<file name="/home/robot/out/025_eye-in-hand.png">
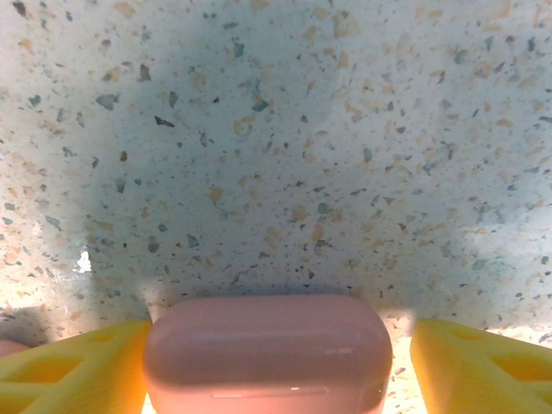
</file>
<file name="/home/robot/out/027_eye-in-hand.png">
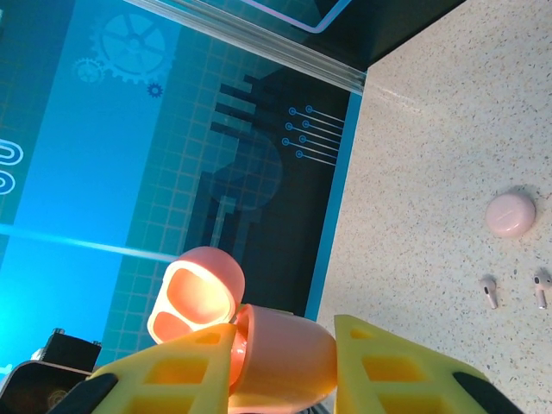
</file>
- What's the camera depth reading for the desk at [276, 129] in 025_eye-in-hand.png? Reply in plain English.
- Measured from the camera, the desk at [276, 129] in 025_eye-in-hand.png is 7.3 centimeters away.
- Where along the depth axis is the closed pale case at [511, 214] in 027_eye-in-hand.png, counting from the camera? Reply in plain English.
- The camera sees the closed pale case at [511, 214] in 027_eye-in-hand.png at a depth of 35.4 centimeters.
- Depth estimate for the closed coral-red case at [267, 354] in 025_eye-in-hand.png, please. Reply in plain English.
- The estimated depth of the closed coral-red case at [267, 354] in 025_eye-in-hand.png from the camera is 7.3 centimeters.
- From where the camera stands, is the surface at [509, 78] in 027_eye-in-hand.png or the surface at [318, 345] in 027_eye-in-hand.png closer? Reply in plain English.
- Between the surface at [318, 345] in 027_eye-in-hand.png and the surface at [509, 78] in 027_eye-in-hand.png, the nearer to the camera turns out to be the surface at [318, 345] in 027_eye-in-hand.png.
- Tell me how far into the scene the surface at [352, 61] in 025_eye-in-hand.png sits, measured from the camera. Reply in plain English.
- The surface at [352, 61] in 025_eye-in-hand.png is at a depth of 6.9 centimeters.
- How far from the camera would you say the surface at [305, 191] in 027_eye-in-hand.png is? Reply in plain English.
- The photo places the surface at [305, 191] in 027_eye-in-hand.png at a depth of 79.2 centimeters.
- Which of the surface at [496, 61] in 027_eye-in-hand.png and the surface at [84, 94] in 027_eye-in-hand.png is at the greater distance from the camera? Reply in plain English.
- Depth comparison of the surface at [496, 61] in 027_eye-in-hand.png and the surface at [84, 94] in 027_eye-in-hand.png: the farther is the surface at [84, 94] in 027_eye-in-hand.png.
